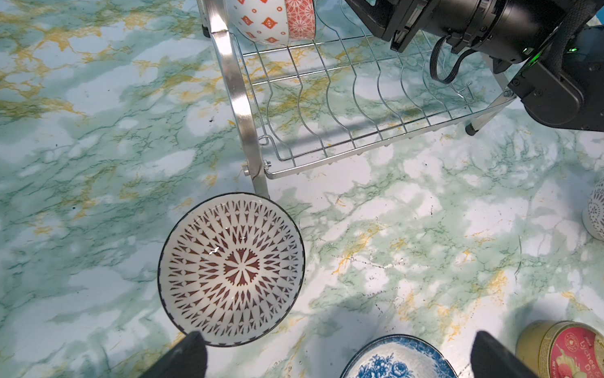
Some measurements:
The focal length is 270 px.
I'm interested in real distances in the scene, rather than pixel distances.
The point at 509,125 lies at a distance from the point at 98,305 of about 55.2 cm.
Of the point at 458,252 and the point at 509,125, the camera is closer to the point at 458,252.
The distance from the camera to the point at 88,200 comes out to 29.9 cm.
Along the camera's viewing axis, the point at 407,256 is 30.8 cm out.
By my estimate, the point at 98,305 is 27.0 cm from the camera.
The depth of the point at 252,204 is 26.2 cm.
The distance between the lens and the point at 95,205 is 29.8 cm.
